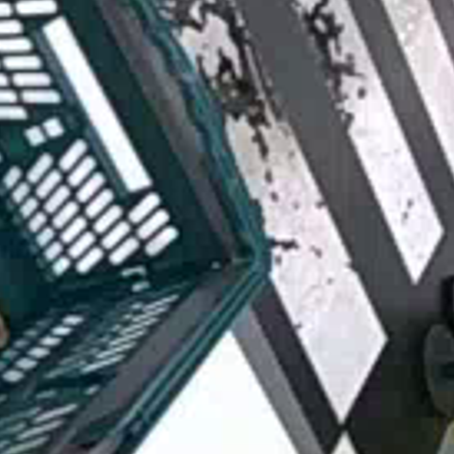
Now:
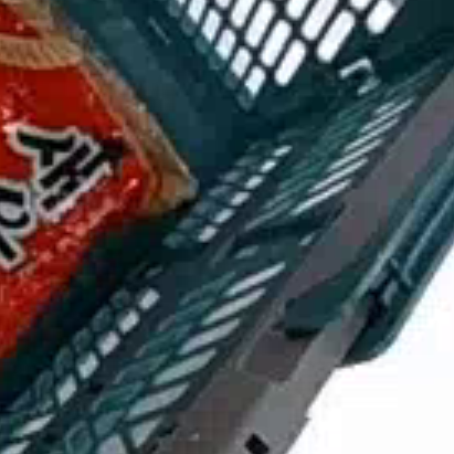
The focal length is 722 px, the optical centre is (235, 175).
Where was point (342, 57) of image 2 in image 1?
[126, 264]
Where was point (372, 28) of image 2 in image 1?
[148, 252]
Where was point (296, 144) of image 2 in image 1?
[87, 317]
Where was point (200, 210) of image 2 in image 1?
[7, 356]
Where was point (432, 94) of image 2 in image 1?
[179, 306]
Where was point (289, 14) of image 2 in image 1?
[95, 229]
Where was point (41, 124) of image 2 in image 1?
out of view
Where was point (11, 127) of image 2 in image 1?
out of view
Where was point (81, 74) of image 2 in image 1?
out of view
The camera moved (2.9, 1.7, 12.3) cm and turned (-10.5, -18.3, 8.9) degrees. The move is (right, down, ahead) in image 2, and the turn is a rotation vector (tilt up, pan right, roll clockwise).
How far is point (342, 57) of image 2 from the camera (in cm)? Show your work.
Same point in image 1: (126, 264)
Lens distortion: small
Without the rotation = (126, 264) rotated by (10.5, 18.3, -8.9) degrees = (363, 128)
Parallax in y = 128 - 57 = 71 px
Pixels from centre = 128 - 175 = -47 px
Depth = (focal length * move down - pixels from centre * move ahead) / parallax = (722 * 1.7 - (-47) * 12.3) / 71 = (1227.4 - (-578.1)) / 71 = 1805.5 / 71 = 25.4 cm
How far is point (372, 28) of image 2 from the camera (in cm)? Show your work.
Same point in image 1: (148, 252)
Lens distortion: small
Without the rotation = (148, 252) rotated by (10.5, 18.3, -8.9) degrees = (383, 113)
Parallax in y = 113 - 28 = 85 px
Pixels from centre = 113 - 175 = -62 px
Depth = (focal length * move down - pixels from centre * move ahead) / parallax = (722 * 1.7 - (-62) * 12.3) / 85 = (1227.4 - (-762.6)) / 85 = 1990 / 85 = 23.4 cm
